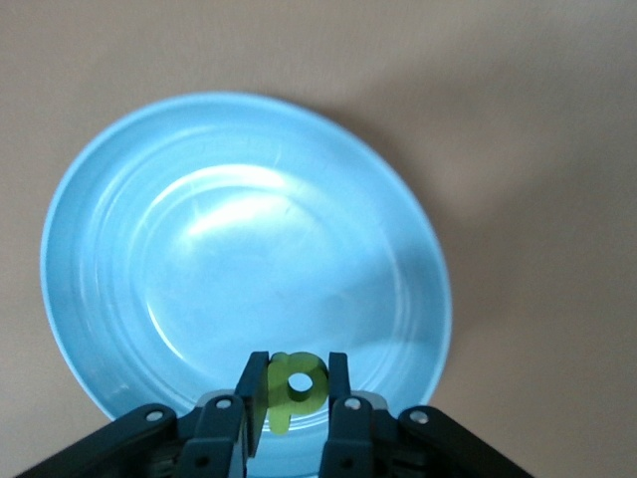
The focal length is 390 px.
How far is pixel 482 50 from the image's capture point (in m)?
0.159

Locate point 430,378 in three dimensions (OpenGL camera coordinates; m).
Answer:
(0.049, -0.061, -0.174)

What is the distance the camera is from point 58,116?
0.637 feet

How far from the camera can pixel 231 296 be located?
0.661ft

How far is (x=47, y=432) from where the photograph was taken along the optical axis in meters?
0.256

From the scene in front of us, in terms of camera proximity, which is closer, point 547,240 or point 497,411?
point 547,240

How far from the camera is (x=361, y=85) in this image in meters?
0.170

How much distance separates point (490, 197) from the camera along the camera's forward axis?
0.174m

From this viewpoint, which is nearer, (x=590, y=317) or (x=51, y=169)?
(x=590, y=317)

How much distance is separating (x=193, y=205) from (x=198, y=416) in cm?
10.6

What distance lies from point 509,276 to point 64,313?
22.4 centimetres

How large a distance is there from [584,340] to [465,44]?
14.9 cm

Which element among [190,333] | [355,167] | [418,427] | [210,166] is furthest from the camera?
[190,333]

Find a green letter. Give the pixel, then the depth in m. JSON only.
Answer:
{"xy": [295, 388], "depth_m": 0.152}

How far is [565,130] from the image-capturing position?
0.533 feet

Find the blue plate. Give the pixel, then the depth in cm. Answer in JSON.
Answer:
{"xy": [244, 199], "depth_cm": 18.7}

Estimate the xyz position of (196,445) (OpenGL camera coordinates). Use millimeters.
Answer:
(-30, -48, -91)

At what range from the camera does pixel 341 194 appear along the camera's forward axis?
17.7cm

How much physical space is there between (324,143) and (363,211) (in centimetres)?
3.6
